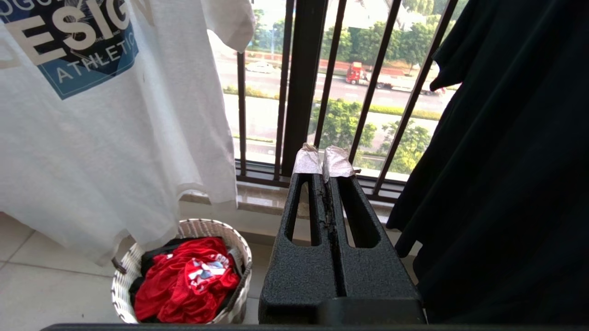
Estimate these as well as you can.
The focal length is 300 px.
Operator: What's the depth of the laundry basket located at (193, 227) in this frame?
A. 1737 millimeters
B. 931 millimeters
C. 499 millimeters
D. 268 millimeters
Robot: B. 931 millimeters
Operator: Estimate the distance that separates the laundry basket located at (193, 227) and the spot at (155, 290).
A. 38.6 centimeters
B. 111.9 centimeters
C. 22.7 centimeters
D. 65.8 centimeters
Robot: C. 22.7 centimeters
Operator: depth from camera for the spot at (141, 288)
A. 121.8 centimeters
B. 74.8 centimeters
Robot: B. 74.8 centimeters
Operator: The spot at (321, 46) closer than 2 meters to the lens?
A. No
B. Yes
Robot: B. Yes
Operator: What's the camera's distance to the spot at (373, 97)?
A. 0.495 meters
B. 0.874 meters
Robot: B. 0.874 meters
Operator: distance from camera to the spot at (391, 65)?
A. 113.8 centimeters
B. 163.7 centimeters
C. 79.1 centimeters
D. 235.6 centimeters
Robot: C. 79.1 centimeters
